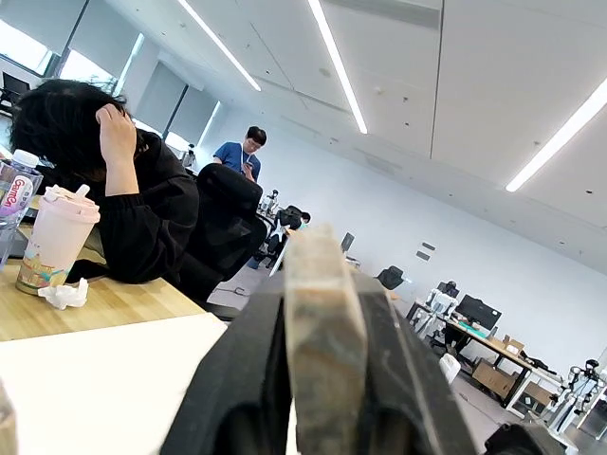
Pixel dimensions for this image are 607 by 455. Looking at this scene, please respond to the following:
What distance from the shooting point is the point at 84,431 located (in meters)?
0.332

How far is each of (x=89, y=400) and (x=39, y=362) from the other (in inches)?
3.56

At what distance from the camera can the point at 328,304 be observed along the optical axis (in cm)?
6.3

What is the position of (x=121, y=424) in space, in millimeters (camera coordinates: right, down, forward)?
(-243, 222, 364)

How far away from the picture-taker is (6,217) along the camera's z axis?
1.541ft

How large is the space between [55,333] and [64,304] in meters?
0.082

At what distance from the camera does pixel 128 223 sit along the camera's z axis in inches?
25.77

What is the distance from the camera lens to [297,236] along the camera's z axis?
0.091m

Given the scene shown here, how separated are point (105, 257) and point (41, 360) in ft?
1.135

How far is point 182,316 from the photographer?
664 millimetres

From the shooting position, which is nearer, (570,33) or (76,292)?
(76,292)

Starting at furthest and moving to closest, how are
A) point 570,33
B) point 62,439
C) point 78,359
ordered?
point 570,33 → point 78,359 → point 62,439

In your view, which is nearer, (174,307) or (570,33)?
(174,307)

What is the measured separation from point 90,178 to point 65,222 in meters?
0.356

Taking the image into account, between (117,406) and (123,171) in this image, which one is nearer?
(117,406)

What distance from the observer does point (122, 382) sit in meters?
0.422

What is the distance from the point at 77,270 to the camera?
0.626 m

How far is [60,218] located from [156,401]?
13.38 inches

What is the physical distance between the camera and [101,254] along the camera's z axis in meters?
0.734

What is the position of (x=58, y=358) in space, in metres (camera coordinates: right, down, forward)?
(-0.359, 0.154, 0.403)

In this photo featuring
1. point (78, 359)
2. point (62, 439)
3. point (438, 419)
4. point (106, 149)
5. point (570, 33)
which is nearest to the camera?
point (438, 419)

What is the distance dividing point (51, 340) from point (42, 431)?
0.161 m

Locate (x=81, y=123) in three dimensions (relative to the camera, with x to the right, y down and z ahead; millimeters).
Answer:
(-559, -303, 692)
